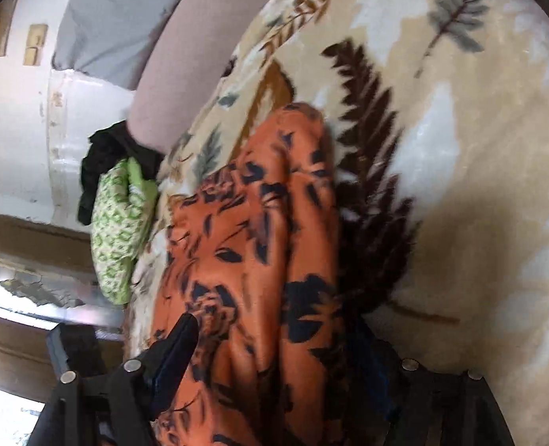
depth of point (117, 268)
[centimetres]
63.5 cm.

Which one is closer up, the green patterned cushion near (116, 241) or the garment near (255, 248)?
The garment.

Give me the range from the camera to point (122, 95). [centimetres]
63.7 cm.

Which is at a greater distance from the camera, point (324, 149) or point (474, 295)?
Point (324, 149).

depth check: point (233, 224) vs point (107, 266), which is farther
Point (107, 266).

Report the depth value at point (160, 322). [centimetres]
18.8 cm.

